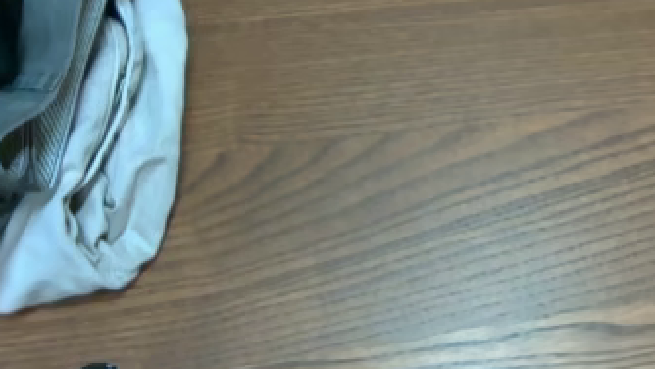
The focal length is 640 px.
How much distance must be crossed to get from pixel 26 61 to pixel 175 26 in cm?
9.3

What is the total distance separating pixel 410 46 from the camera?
0.397 m

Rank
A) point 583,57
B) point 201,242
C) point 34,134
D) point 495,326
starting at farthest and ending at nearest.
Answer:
1. point 583,57
2. point 201,242
3. point 495,326
4. point 34,134

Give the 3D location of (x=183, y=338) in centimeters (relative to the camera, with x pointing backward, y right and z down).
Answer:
(-33.3, -6.9, 7.6)

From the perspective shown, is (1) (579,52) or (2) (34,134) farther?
(1) (579,52)

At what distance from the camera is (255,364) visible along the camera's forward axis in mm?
326

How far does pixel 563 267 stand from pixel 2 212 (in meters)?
0.272

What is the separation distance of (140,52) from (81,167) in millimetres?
74

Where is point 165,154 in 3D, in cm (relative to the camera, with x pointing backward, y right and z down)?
(-34.4, -8.0, -1.6)

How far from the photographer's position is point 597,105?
37.4 cm

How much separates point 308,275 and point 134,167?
0.336 feet

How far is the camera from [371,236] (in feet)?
1.143

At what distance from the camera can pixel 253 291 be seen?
341 millimetres

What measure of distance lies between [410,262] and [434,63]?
12.9 cm

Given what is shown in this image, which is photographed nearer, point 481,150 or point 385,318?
point 385,318

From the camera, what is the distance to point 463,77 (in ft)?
1.269

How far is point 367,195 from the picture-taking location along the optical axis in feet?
1.176

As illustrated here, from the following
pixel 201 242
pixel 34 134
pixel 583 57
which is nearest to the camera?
pixel 34 134

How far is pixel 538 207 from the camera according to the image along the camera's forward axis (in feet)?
1.145

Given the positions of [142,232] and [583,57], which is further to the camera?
[583,57]

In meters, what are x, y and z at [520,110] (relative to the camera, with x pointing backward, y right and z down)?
(-0.375, 0.118, -0.045)

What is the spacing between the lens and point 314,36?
1.326ft

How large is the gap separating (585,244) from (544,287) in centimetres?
3.6
